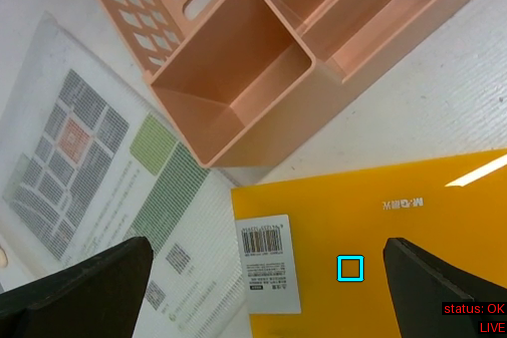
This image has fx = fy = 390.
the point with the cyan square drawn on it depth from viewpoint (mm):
260
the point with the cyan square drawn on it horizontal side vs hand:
right
